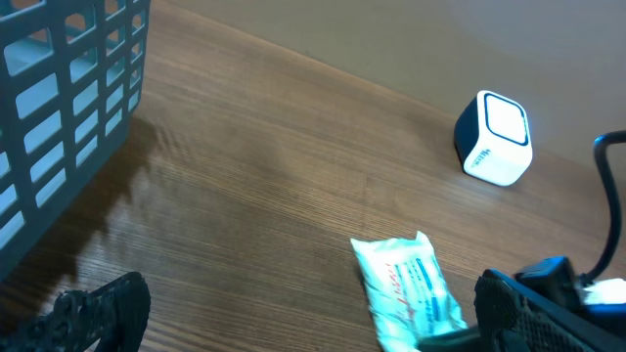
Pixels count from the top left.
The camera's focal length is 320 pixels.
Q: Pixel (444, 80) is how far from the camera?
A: Roughly 57.3 centimeters
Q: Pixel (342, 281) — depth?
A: Roughly 27.1 centimeters
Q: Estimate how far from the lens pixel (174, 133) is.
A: Roughly 33.0 centimeters
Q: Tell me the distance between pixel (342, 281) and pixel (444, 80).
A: Roughly 45.4 centimeters
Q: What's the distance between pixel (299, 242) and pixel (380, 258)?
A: Roughly 7.1 centimeters
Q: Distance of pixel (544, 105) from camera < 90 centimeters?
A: Yes
